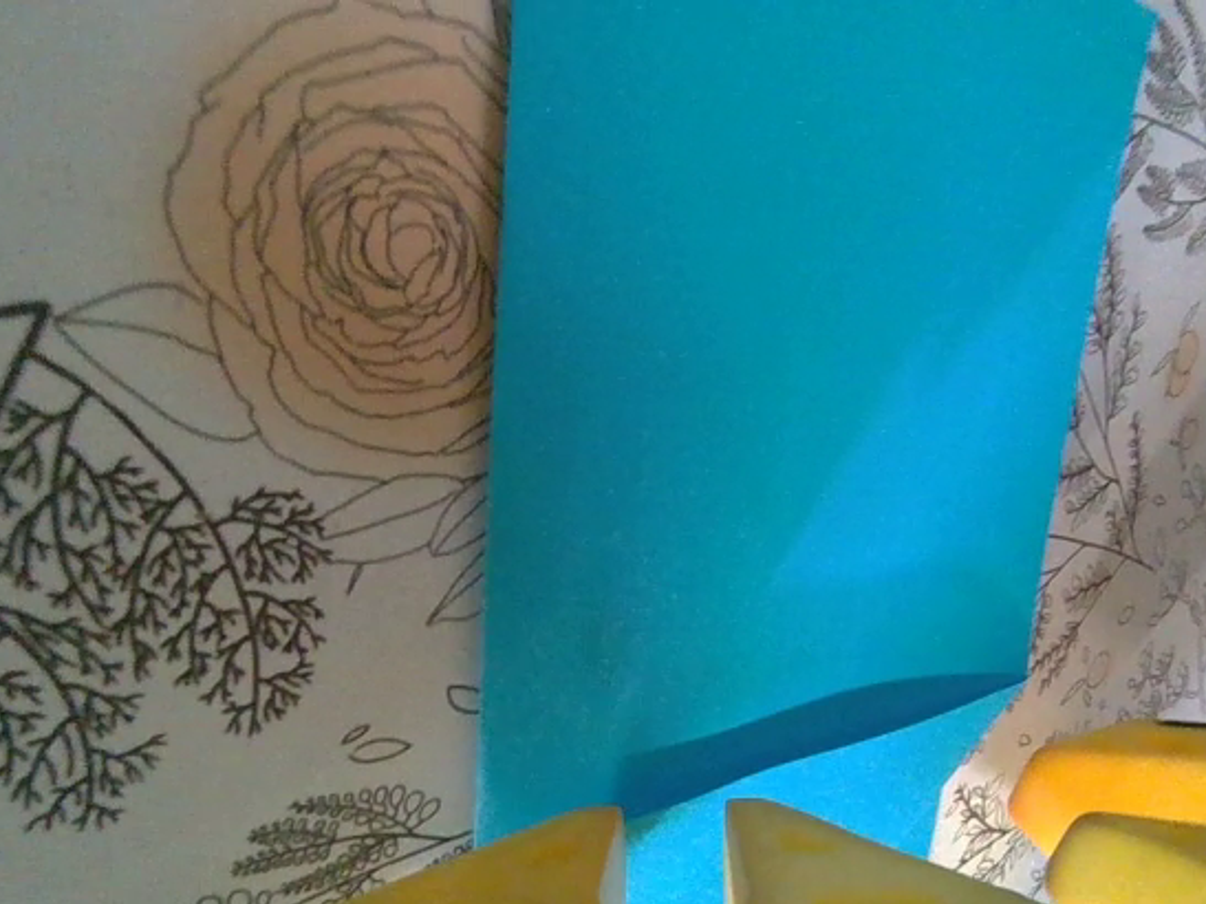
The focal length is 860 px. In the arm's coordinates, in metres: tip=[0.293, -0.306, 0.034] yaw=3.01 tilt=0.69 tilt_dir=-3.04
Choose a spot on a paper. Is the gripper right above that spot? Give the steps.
Paper: at (785, 331)
Spot straight below the gripper: (598, 783)
Gap right in the image ~ 0.027 m
Gap up in the image ~ 0.052 m
Image right, in the arm's axes = (cos(yaw), sin(yaw)) = (cos(3.01), sin(3.01)) = (-0.991, 0.131)
Image up, in the arm's axes = (-sin(yaw), cos(yaw)) = (-0.131, -0.991)
Move = gap right * image right + gap up * image up = 0.027 * (-0.991, 0.131) + 0.052 * (-0.131, -0.991) = (-0.034, -0.048) m
Goal = tip + move = (0.293, -0.306) + (-0.034, -0.048) = (0.259, -0.354) m
Length of the move = sqrt((-0.034)**2 + (-0.048)**2) = 0.059 m
Lined up (within 0.02 m)? 0.059 >= 0.02, so no
